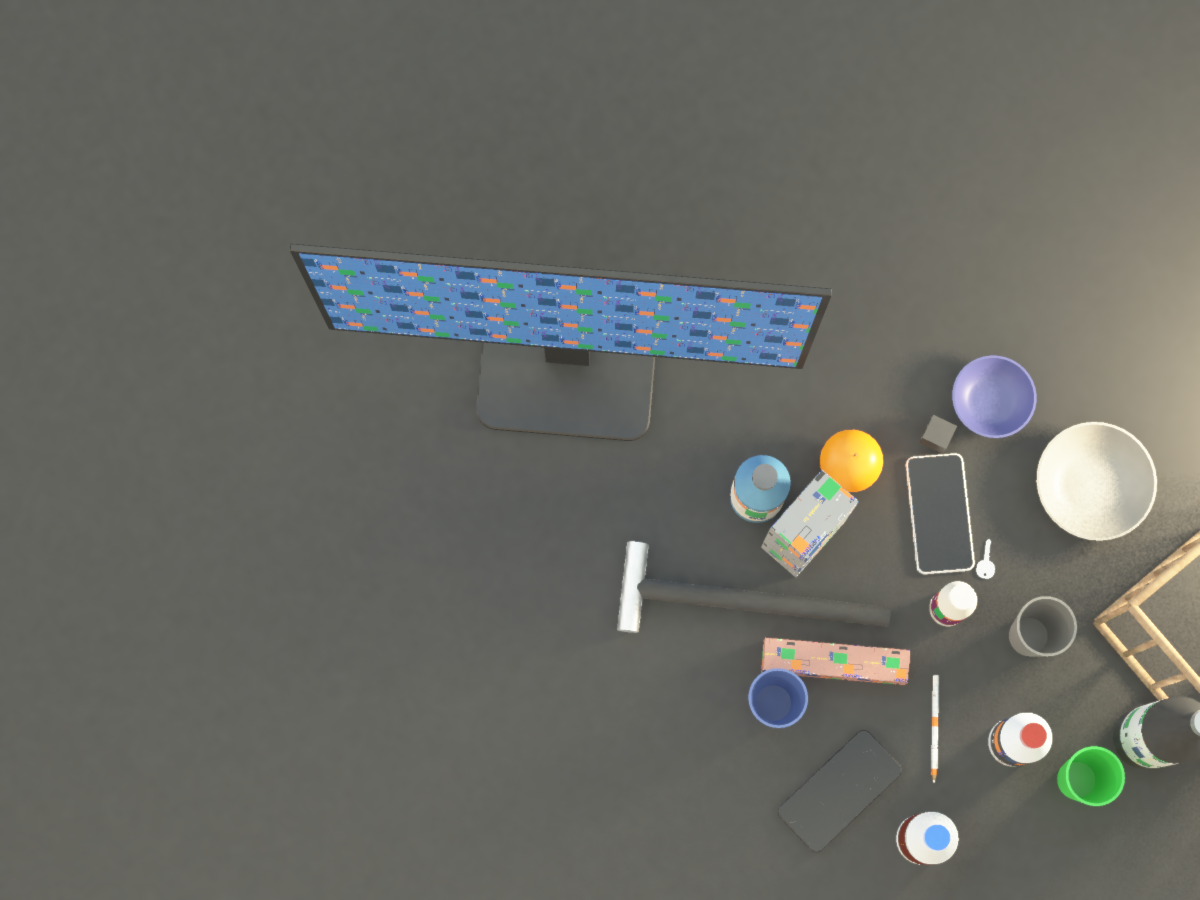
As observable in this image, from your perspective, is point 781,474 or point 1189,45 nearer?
point 781,474

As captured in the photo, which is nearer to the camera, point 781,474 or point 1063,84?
point 781,474

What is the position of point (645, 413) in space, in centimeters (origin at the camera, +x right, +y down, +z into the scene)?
(5.7, -4.6, 287.1)

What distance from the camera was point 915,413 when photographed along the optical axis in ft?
9.453

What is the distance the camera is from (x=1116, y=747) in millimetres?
2796

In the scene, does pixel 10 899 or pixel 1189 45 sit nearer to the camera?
pixel 10 899

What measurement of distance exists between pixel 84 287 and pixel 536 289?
2.392ft

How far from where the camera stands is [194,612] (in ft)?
9.302

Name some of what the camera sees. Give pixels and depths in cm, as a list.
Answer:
- monitor (564, 327): 264.7 cm

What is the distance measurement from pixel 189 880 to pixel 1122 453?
4.165ft

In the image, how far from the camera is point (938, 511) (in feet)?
9.350

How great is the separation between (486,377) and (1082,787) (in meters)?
0.896

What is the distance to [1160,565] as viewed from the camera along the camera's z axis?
2.834 metres

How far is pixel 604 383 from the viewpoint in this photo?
287.8cm

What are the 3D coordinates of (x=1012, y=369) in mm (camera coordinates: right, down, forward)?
(520, -101, 2870)

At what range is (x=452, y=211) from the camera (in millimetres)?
2930

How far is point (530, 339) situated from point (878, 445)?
0.460 metres

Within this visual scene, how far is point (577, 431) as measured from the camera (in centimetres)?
286.7
